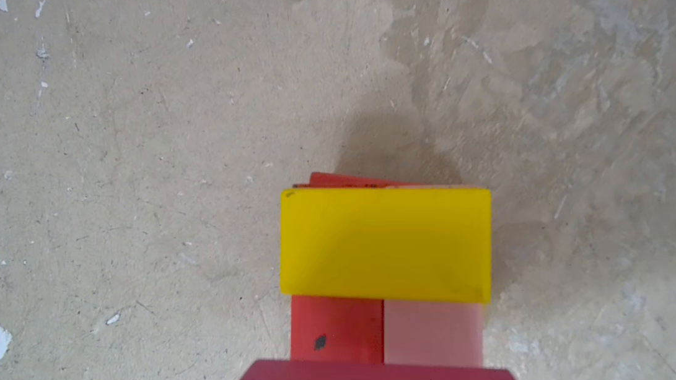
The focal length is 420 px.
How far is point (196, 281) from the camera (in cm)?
18.5
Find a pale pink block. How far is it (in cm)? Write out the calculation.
Position in the image: (430, 332)
Edges: (383, 331), (482, 335)
Size in pixels = sqrt((482 - 383)^2 + (335 - 331)^2) = 99 px
Actual size: about 2.9 cm
Depth = focal length * actual size / size in pixels = 420 * 2.9 / 99 = 12.3 cm
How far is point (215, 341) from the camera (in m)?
0.18
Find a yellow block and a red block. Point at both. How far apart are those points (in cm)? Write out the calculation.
Yellow block: at (380, 244), depth: about 11.3 cm
Red block: at (335, 324), depth: about 12.8 cm
Offset in the image plane: about 2.8 cm
Depth offset = 12.8 - 11.3 = 1.5 cm
Distance = sqrt(offset in the image plane^2 + depth offset^2) = sqrt(2.8^2 + 1.5^2) = 3.2 cm
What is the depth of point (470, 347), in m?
0.12
